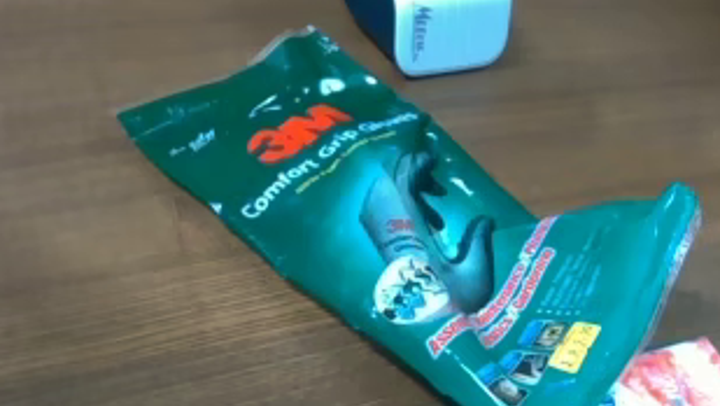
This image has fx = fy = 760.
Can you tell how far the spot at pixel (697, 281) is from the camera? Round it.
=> 37 cm
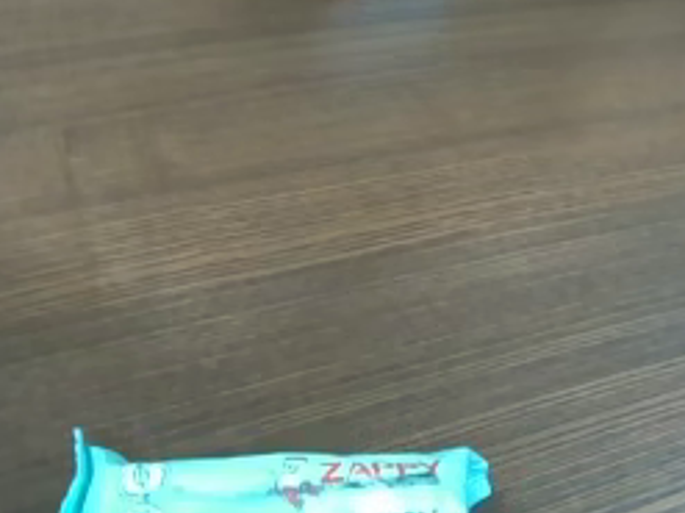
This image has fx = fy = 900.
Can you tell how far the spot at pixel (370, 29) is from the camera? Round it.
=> 47 cm
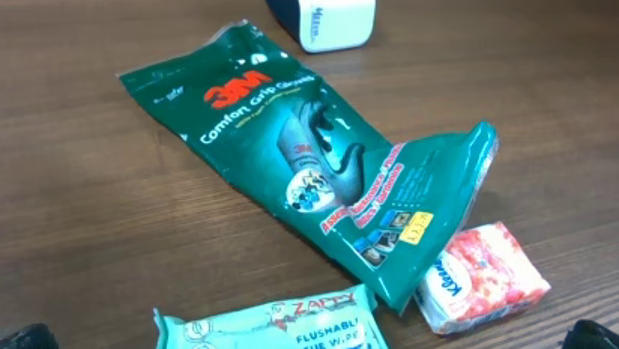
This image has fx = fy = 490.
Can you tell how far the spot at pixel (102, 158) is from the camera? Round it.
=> 35 cm
